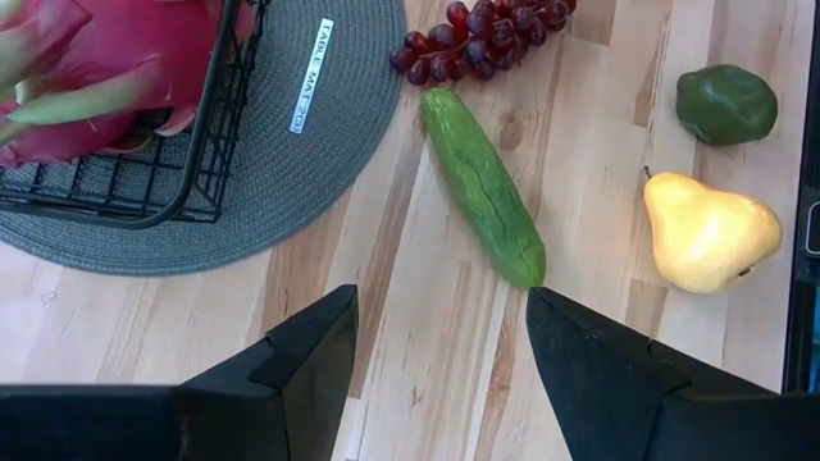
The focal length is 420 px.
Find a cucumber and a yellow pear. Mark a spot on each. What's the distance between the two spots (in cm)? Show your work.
Cucumber: pixel (477, 177), depth: about 28.3 cm
Yellow pear: pixel (715, 229), depth: about 26.2 cm
Offset in the image plane: about 15.4 cm
Depth offset = 28.3 - 26.2 = 2.1 cm
Distance = sqrt(offset in the image plane^2 + depth offset^2) = sqrt(15.4^2 + 2.1^2) = 15.5 cm
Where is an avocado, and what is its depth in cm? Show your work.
Pixel: (727, 97)
Edges: (727, 64), (727, 145)
Size in pixels = 145 - 64 = 81 px
Real size: about 6.0 cm
Distance = focal length * real size / size in pixels = 420 * 6.0 / 81 = 31.1 cm
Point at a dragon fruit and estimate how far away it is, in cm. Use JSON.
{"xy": [106, 58], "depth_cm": 18.2}
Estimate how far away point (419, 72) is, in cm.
30.9
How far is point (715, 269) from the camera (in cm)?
26.7
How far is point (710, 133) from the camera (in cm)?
32.2
